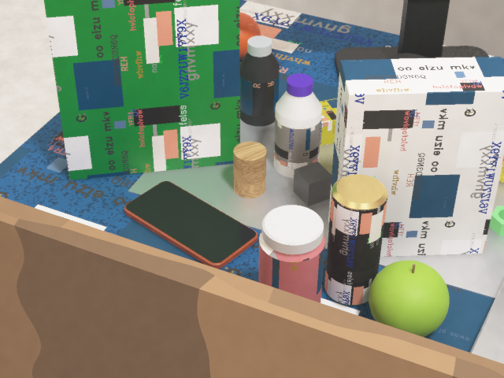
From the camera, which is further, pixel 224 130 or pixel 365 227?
pixel 224 130

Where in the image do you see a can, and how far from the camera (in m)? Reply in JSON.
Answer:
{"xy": [354, 238], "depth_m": 0.892}

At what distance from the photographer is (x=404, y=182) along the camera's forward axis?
946 mm

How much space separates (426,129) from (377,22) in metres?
0.724

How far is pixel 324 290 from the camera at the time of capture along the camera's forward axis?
97.0cm

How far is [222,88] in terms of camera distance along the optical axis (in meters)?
1.068

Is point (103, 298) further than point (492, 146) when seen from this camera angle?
No

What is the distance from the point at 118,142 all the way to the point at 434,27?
1.493ft

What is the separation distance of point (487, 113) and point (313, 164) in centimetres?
24.7

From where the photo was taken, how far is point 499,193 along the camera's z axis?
1097 millimetres

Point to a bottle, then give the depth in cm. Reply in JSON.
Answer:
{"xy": [259, 83], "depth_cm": 116.1}

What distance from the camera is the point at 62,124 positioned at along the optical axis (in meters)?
1.059

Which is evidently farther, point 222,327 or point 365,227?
point 365,227

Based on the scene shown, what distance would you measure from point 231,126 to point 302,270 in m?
0.307

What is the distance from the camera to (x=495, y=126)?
90.9 centimetres

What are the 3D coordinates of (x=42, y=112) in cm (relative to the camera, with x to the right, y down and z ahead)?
(-61.2, -22.5, 274.3)

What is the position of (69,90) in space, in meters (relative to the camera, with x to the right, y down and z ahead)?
(-0.201, -0.109, 1.034)

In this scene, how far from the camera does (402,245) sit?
99.9 centimetres

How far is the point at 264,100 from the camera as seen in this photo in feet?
3.864
